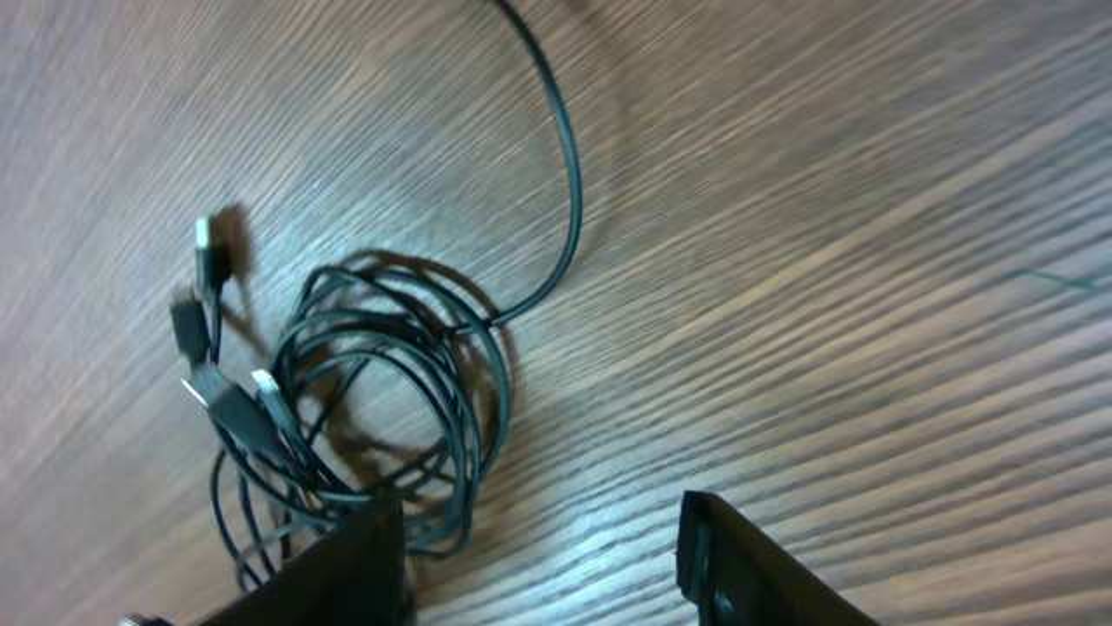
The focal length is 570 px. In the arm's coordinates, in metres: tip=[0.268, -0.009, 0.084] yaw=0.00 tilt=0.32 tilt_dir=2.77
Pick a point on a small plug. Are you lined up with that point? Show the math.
Small plug: pixel (214, 254)
Spot straight below the gripper: (641, 332)
Error right in the image ≈ -0.175 m
Error up in the image ≈ 0.013 m
Image right, in the arm's axes = (cos(yaw), sin(yaw)) = (cos(0.00), sin(0.00)) = (1.000, 0.000)
Image up, in the arm's axes = (-sin(yaw), cos(yaw)) = (0.000, 1.000)
Move = error right × image right + error up × image up = -0.175 × (1.000, 0.000) + 0.013 × (0.000, 1.000) = (-0.175, 0.013) m
Goal = tip + move = (0.268, -0.009) + (-0.175, 0.013) = (0.093, 0.004) m
Distance to move = √((-0.175)² + 0.013²) = 0.175 m
Lined up (within 0.02 m)? 0.175 ≥ 0.02, so no
